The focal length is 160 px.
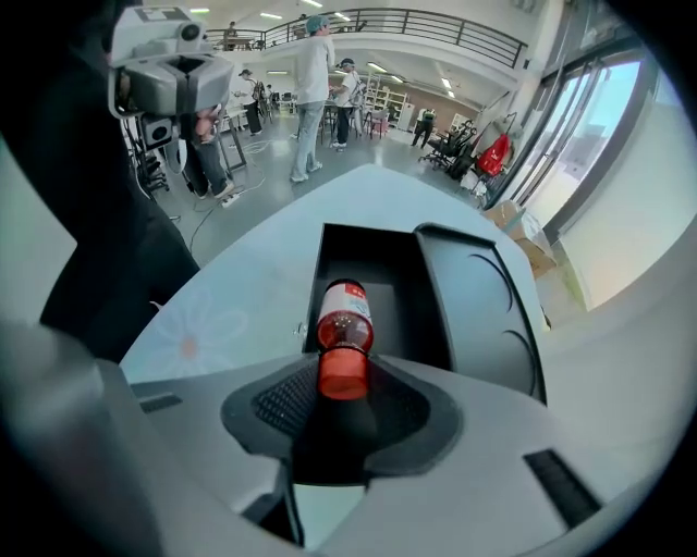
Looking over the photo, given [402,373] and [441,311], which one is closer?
[402,373]

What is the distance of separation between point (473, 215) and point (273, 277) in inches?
21.13

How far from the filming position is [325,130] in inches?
123.23

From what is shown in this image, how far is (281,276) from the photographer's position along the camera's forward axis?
212 millimetres

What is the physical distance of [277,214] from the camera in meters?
0.280

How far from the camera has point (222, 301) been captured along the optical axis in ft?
0.587

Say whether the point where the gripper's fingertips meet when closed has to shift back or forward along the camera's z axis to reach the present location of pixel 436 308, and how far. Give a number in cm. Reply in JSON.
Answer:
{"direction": "forward", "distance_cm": 3.4}

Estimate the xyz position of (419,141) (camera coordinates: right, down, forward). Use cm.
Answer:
(202.2, -362.5, 354.0)

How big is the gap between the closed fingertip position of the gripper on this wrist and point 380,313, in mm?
95

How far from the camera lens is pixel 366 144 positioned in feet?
9.548

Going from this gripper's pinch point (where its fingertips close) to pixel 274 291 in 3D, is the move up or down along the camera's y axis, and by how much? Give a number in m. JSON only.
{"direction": "up", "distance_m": 0.032}

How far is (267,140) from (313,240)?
3600 mm

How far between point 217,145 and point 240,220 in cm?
82.4

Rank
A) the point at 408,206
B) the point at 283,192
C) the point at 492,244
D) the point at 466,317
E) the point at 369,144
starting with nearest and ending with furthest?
the point at 466,317, the point at 492,244, the point at 408,206, the point at 283,192, the point at 369,144

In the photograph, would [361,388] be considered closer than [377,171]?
Yes

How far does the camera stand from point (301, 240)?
0.251 m

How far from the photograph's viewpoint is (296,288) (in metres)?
0.205

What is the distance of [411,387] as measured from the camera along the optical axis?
0.211 ft

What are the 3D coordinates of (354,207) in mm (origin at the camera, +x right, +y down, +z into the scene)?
(18, -137, 320)

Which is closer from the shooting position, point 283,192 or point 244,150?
point 283,192

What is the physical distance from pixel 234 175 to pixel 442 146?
12.178ft

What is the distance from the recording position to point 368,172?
17.06 inches

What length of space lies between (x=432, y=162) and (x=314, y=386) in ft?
13.771

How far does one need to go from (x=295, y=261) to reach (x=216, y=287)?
117 millimetres

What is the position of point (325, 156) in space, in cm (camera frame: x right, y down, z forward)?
(-32.3, -184.5, 222.5)

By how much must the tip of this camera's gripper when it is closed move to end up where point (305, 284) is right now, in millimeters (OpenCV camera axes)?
(-46, -40, 104)

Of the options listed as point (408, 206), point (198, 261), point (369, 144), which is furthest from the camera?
point (369, 144)
